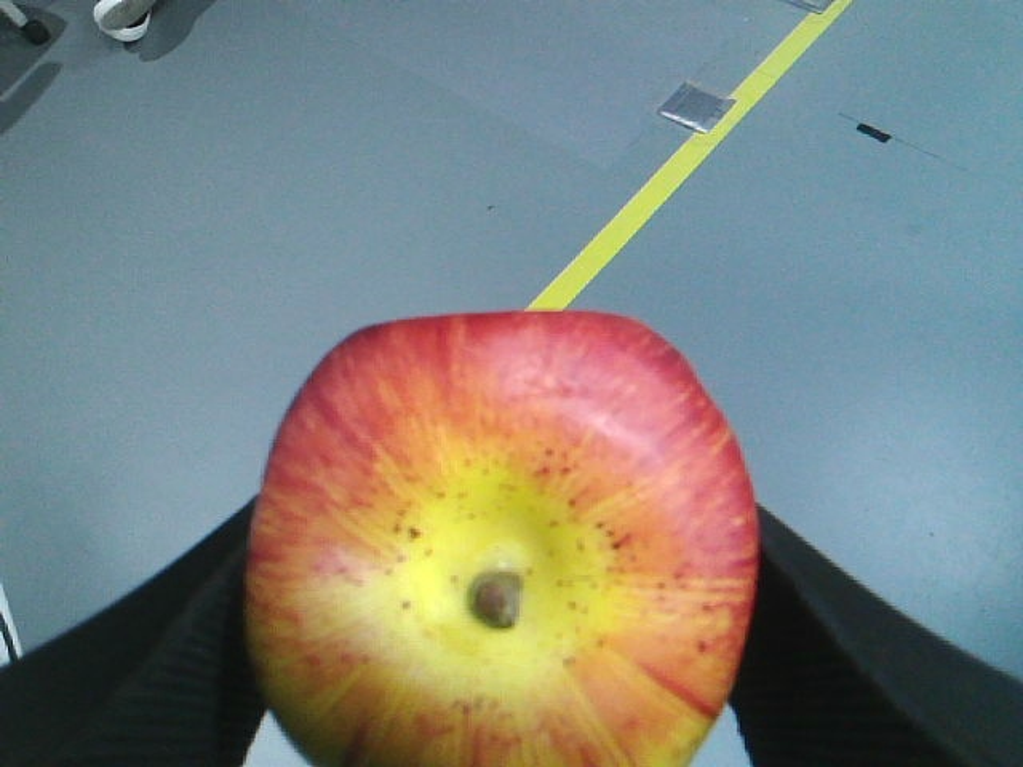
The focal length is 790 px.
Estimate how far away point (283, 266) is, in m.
1.51
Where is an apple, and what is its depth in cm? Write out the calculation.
Location: (502, 563)
Edges: (250, 539), (756, 539)
Span in the image = 756 - 250 = 506 px
True span ≈ 6.3 cm
Distance = focal length · true span / span in the image = 790 · 6.3 / 506 = 9.8 cm
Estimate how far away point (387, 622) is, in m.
0.09
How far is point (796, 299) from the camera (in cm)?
135.4
